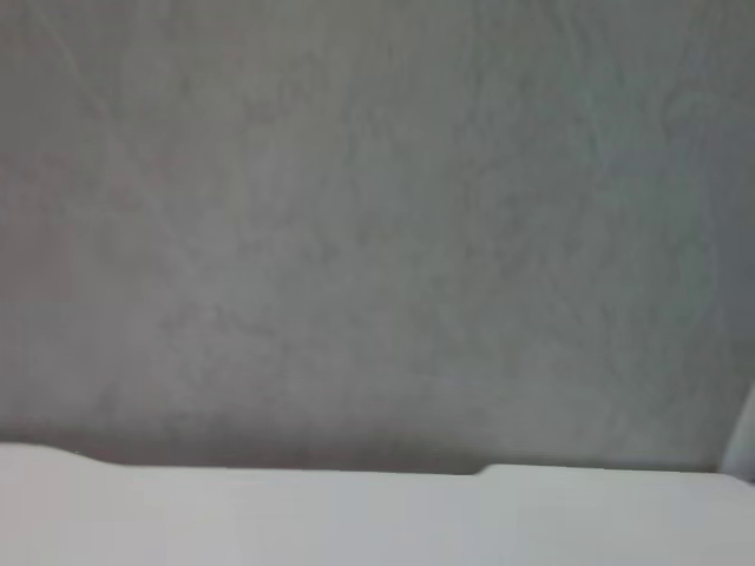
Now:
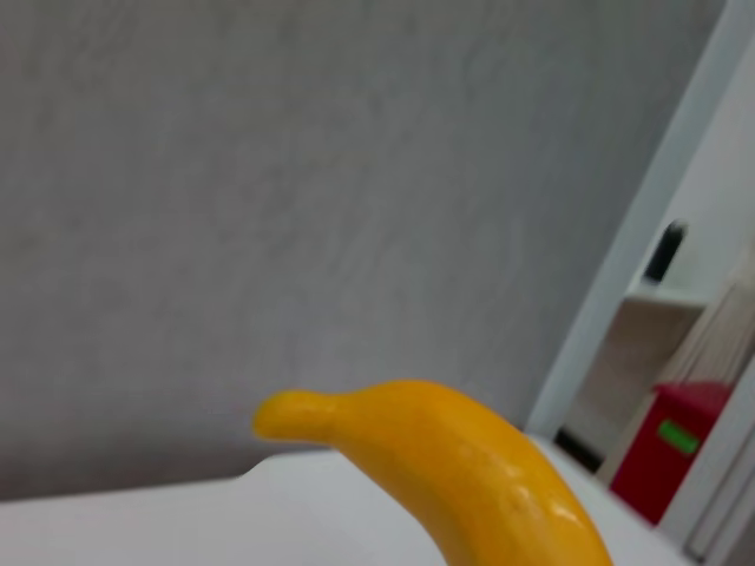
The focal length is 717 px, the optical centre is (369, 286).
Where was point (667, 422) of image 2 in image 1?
out of view
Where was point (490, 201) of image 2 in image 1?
[687, 228]
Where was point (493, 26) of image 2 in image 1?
[689, 69]
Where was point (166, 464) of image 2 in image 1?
[409, 462]
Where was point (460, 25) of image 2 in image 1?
[662, 68]
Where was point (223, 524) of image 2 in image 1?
[475, 507]
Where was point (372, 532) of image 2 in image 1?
[607, 530]
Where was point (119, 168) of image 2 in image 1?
[397, 186]
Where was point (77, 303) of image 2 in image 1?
[357, 301]
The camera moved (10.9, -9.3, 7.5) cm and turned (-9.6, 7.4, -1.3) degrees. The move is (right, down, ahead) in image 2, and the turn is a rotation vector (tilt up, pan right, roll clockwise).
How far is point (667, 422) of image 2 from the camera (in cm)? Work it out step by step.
Same point in image 1: out of view, so can't triangulate
Depth by eye ~ 159.4 cm
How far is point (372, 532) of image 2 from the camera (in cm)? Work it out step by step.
Same point in image 1: (607, 530)
Lens distortion: small
With the camera's turn undone = (607, 530) rotated by (9.6, -7.4, 1.3) degrees = (496, 400)
Shift in y = 400 - 532 = -132 px
Pixels from centre = 400 - 286 = 114 px
Depth = (focal length * move down - pixels from centre * move ahead) / shift = (717 * (-9.3) - 114 * 7.5) / (-132) = (-6668.1 - 855) / (-132) = -7523.1 / (-132) = 57.0 cm
